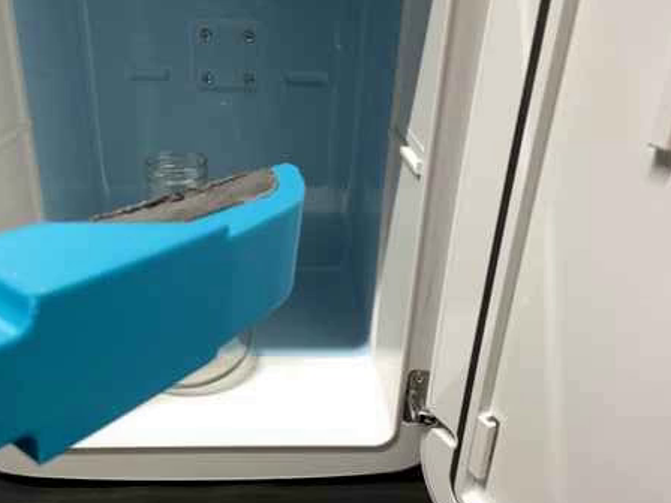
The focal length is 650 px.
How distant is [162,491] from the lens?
365 mm

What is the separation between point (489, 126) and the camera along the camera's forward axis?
27.5 cm

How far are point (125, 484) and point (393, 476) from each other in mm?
155

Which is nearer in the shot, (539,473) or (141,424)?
(539,473)

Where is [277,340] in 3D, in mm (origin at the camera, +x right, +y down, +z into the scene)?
(-40, 62, 451)

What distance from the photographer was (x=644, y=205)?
0.225m

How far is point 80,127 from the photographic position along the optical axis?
0.444m

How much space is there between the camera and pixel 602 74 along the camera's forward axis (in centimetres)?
23.0

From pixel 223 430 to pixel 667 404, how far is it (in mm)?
231

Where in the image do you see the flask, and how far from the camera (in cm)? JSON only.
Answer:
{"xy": [177, 174], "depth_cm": 35.0}

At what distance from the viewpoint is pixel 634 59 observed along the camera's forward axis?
220mm

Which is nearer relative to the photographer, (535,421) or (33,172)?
(535,421)

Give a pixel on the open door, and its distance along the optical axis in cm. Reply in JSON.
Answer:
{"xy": [664, 276], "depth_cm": 22.3}

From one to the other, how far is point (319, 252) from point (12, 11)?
0.947 feet

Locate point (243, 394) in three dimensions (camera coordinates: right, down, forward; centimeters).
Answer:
(-5.7, 8.9, 39.9)

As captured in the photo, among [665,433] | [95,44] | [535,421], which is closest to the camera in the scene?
[665,433]

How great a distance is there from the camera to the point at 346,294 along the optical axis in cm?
50.9

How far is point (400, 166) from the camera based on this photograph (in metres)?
0.349
